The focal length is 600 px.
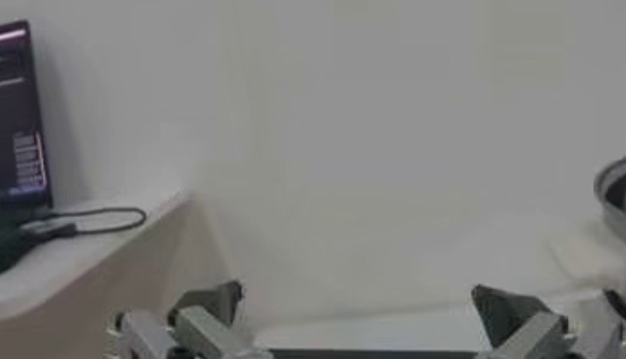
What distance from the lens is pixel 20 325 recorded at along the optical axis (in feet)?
2.998

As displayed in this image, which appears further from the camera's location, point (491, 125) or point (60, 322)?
point (60, 322)

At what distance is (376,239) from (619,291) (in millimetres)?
436

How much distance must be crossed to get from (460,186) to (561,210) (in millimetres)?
126

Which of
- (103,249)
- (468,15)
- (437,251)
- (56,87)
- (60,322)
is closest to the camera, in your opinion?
(103,249)

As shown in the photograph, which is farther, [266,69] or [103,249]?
[266,69]

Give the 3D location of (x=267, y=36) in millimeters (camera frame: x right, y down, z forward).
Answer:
(-57, -182, 755)

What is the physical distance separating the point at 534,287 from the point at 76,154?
0.642m

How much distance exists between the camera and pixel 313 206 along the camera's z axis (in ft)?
2.582

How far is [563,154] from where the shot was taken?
2.319ft

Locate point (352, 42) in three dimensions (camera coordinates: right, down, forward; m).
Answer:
(0.051, -0.172, 0.734)

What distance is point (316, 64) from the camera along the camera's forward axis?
2.456ft

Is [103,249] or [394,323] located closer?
[103,249]

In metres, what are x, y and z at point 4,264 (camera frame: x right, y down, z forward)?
(-0.292, 0.080, 0.578)

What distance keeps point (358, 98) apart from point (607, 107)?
0.299 meters

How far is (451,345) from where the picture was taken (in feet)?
2.214

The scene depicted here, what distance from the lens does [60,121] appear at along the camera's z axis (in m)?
0.839

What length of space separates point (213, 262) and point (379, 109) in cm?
31.2

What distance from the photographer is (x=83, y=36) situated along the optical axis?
2.650 ft

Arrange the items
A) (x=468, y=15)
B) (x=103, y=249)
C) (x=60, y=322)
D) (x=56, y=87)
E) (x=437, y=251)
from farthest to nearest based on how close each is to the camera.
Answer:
(x=60, y=322)
(x=56, y=87)
(x=437, y=251)
(x=468, y=15)
(x=103, y=249)

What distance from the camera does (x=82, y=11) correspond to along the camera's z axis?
801 millimetres

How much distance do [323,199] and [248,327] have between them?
0.214 meters

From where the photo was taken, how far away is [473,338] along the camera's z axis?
68.1 centimetres
